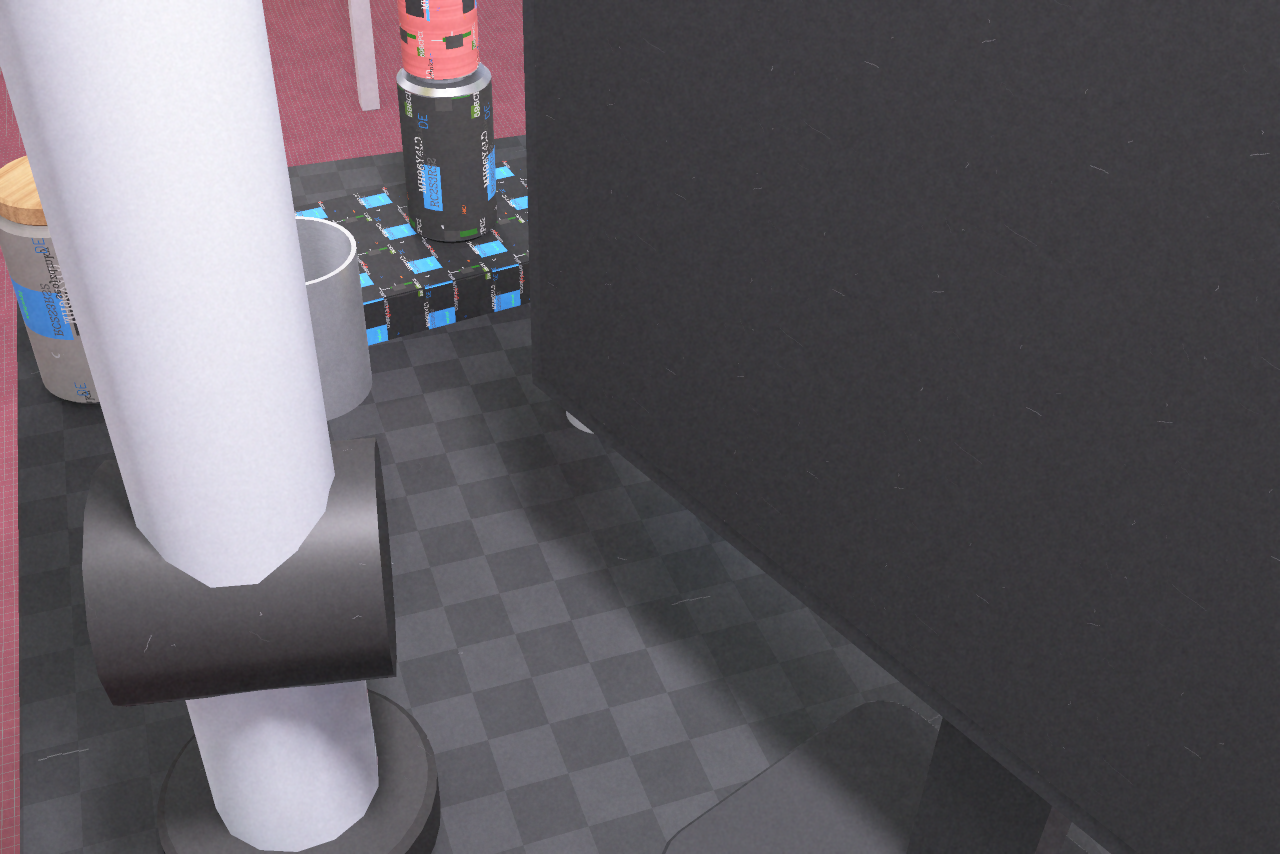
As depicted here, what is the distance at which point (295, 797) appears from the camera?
57.1 centimetres

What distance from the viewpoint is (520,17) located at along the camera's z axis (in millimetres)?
3676

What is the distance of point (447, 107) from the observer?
92.1 centimetres

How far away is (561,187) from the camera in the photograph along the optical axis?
0.602 m

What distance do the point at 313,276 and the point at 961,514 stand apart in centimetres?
55.7

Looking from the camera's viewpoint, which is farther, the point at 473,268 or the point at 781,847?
the point at 473,268

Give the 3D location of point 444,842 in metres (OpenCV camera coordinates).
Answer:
(-0.093, 0.198, 0.639)

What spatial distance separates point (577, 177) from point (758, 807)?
31.1 cm

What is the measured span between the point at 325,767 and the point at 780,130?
32.3 centimetres

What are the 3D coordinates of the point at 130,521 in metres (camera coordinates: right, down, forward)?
(-0.186, 0.034, 0.489)

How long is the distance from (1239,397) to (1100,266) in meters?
0.054

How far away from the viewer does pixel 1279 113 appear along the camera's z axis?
33.2 cm

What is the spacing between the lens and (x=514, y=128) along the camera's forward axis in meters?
3.161

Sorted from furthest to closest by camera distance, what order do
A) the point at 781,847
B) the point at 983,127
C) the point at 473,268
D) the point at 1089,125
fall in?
the point at 473,268
the point at 781,847
the point at 983,127
the point at 1089,125

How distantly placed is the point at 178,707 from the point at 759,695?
304 mm

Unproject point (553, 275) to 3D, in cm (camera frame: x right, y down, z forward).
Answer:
(-4.1, -7.2, 63.8)

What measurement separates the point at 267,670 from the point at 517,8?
3461 mm

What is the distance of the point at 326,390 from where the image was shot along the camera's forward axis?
869 mm

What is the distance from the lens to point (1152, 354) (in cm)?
38.9

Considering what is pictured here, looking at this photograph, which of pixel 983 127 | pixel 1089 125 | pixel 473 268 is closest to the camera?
pixel 1089 125

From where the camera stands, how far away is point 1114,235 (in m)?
0.384

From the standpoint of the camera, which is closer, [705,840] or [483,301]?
[705,840]
